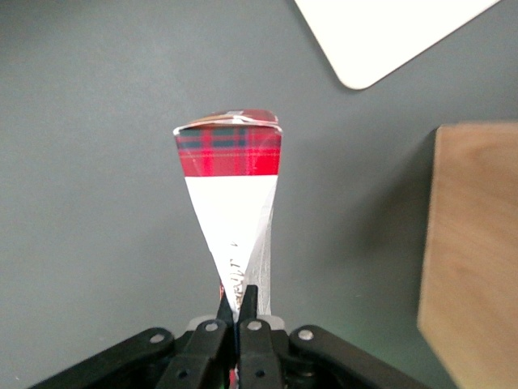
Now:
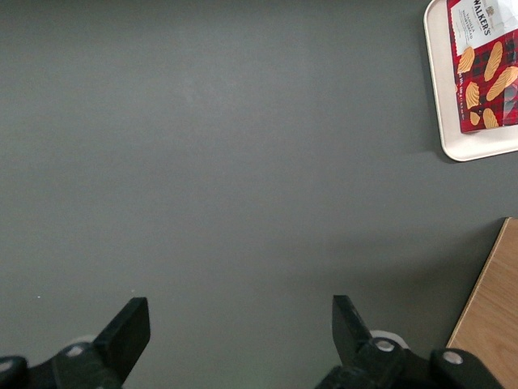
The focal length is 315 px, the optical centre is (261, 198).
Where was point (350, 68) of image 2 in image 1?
[209, 30]
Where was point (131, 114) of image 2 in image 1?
[10, 172]
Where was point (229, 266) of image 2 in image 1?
[180, 283]
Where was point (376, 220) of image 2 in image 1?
[305, 182]
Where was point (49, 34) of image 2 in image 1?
out of view
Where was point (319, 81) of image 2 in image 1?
[182, 58]
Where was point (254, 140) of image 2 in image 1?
[145, 149]
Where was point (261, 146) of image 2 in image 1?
[154, 152]
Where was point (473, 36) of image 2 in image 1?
out of view
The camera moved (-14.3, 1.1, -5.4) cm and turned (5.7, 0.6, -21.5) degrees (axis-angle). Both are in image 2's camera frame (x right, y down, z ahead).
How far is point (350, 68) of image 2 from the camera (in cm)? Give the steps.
Same point in image 1: (209, 30)
Lens distortion: small
Without the rotation = (209, 30) rotated by (-5.7, -0.6, 21.5) degrees = (265, 60)
Parallax in x = 265 - 350 = -85 px
Pixels from centre = 265 - 261 = 4 px
Depth = (focal length × move right - pixels from centre × move ahead) / parallax = (315 × (-14.3) - 4 × (-5.4)) / (-85) = (-4504.5 - (-21.6)) / (-85) = -4482.9 / (-85) = 52.7 cm
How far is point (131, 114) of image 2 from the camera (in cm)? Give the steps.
Same point in image 1: (10, 172)
Lens distortion: small
Without the rotation = (10, 172) rotated by (-5.7, -0.6, 21.5) degrees = (30, 113)
Parallax in x = 30 - 131 = -101 px
Pixels from centre = 30 - 261 = -231 px
Depth = (focal length × move right - pixels from centre × move ahead) / parallax = (315 × (-14.3) - (-231) × (-5.4)) / (-101) = (-4504.5 - 1247.4) / (-101) = -5751.9 / (-101) = 56.9 cm
